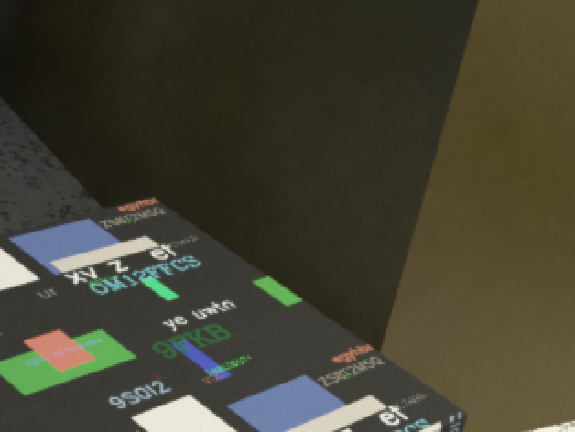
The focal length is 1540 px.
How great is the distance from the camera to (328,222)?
439 mm

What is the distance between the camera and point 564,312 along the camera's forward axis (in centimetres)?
46.1

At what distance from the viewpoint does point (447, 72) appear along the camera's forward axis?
390 mm

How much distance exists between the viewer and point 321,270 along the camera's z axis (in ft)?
1.456

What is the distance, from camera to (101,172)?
55.2 cm

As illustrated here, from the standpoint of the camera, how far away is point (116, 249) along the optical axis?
357 mm

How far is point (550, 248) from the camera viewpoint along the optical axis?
17.37 inches

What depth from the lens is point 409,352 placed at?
16.94 inches

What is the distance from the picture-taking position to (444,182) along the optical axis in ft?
1.323
